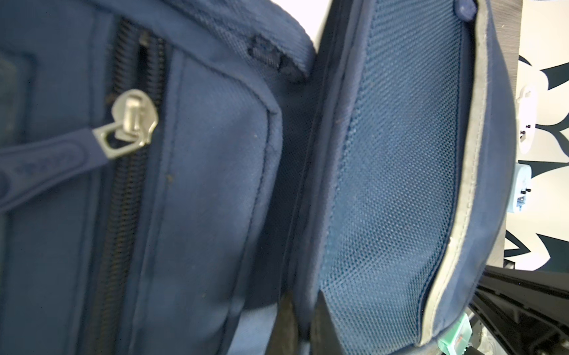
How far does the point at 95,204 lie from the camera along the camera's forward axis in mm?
73

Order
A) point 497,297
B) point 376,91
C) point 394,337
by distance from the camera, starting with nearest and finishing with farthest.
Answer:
point 376,91, point 394,337, point 497,297

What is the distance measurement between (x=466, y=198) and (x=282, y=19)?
0.140 metres

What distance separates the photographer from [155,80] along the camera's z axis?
0.071 metres

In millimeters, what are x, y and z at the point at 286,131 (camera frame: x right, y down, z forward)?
(1, -18, 93)

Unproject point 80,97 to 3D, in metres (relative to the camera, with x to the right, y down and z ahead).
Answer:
(-0.056, -0.020, 0.066)

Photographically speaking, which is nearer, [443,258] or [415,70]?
[415,70]

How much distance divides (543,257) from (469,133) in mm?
665

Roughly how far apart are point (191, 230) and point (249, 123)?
42 millimetres

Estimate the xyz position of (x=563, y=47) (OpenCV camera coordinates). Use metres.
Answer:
(0.563, -0.245, 0.410)

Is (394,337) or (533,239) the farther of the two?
(533,239)

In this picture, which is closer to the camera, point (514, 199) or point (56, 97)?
point (56, 97)

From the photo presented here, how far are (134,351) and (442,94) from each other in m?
0.176

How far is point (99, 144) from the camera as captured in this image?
2.62 inches

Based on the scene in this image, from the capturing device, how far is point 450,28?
107 mm

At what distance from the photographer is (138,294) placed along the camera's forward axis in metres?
0.081

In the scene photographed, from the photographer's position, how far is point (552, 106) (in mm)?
439

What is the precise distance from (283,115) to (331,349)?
3.01 inches

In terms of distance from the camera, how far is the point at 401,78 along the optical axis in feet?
0.318

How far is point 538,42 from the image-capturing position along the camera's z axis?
0.438 m

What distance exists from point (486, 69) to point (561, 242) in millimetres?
647

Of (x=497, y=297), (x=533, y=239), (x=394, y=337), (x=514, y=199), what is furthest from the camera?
(x=533, y=239)

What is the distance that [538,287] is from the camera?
13.2cm
